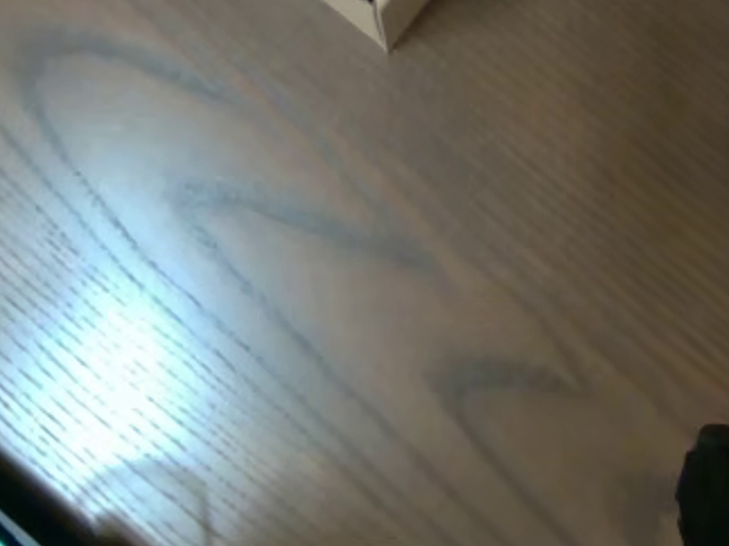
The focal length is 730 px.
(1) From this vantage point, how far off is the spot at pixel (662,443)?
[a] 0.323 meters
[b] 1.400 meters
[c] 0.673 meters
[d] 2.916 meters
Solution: a
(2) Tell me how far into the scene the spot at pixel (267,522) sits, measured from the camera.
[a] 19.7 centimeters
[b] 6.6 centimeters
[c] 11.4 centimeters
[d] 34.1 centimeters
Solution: d
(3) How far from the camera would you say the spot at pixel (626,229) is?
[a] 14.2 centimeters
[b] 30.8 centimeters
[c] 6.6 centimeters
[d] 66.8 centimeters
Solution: b
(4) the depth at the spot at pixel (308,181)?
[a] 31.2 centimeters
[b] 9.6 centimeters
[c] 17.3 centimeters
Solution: a
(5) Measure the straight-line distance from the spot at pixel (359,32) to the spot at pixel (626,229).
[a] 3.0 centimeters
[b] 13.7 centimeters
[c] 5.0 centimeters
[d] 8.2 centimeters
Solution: b
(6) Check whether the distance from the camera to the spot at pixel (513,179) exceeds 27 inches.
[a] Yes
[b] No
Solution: b
